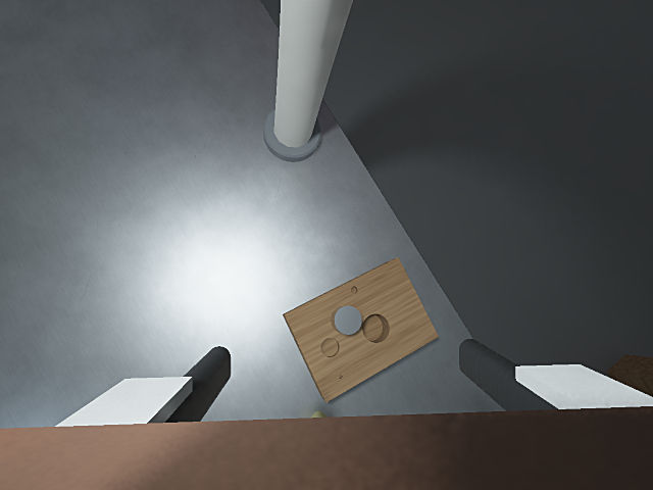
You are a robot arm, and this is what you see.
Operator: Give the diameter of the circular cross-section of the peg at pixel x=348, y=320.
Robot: Approximately 3.7 cm.
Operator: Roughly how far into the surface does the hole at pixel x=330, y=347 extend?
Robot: Approximately 1.0 cm.
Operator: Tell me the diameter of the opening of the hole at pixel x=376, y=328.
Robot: Approximately 3.9 cm.
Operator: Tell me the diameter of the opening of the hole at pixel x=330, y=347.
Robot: Approximately 2.5 cm.
